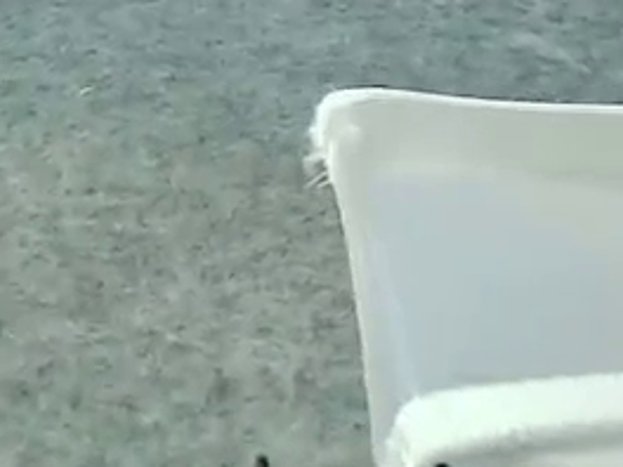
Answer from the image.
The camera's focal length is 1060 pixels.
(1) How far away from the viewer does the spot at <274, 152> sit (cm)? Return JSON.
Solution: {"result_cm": 35.8}
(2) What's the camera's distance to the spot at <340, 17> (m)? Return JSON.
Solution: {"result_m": 0.408}
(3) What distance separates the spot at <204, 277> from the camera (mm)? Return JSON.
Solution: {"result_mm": 320}
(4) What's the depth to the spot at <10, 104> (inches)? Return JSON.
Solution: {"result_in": 15.5}
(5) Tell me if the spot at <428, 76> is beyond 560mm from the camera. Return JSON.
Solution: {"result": false}
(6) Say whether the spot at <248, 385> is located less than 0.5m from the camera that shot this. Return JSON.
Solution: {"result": true}
